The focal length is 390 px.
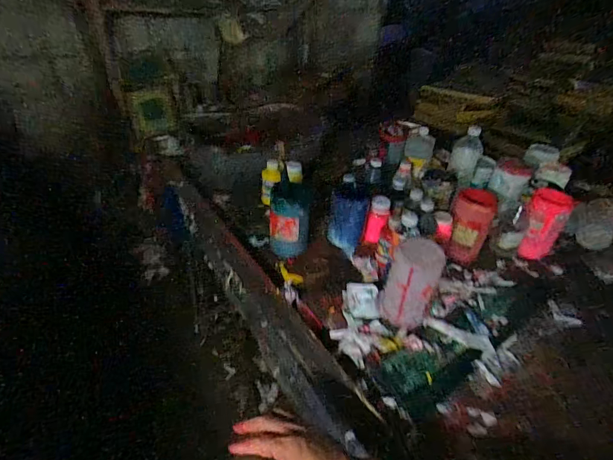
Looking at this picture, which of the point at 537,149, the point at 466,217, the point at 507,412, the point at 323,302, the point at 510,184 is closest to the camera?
the point at 507,412

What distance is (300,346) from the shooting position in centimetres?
73.1

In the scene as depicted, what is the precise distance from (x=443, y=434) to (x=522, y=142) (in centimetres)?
93.1

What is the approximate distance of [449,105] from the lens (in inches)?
44.69

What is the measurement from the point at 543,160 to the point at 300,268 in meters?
0.823

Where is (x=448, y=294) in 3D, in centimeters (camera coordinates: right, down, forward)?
(31.1, 14.2, 84.7)

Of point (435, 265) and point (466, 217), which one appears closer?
point (435, 265)

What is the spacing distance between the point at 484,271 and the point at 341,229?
35.7 centimetres

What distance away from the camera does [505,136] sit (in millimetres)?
1222

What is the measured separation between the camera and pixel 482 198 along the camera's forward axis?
96.7 cm

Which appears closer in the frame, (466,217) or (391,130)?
(466,217)

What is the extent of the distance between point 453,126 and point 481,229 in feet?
1.140

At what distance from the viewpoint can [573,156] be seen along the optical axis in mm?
1113

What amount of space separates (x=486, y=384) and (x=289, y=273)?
45.2 centimetres

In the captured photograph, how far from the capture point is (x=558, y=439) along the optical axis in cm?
56.5

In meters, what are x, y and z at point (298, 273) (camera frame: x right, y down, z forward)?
(-0.018, 0.101, 0.902)

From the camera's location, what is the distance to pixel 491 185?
1.104m

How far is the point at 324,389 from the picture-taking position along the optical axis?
67.3 cm

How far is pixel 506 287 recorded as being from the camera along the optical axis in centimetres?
85.8

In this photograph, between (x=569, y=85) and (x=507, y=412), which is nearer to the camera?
(x=507, y=412)

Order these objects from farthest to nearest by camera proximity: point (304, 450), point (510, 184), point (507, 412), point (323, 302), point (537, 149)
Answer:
point (537, 149) > point (510, 184) > point (323, 302) > point (507, 412) > point (304, 450)

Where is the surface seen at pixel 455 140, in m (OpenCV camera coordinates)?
(0.432, -0.258, 1.122)

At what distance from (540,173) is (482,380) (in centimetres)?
74.6
